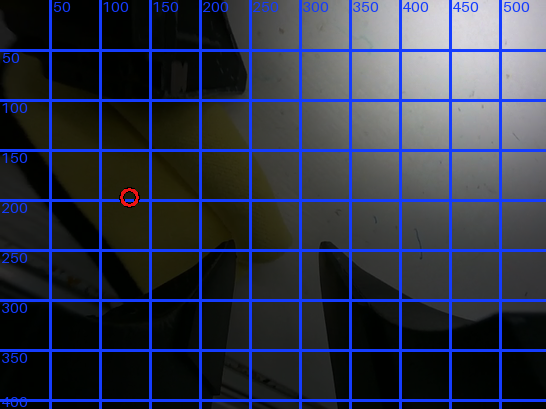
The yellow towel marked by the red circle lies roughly 0.087 m from the fingertips.
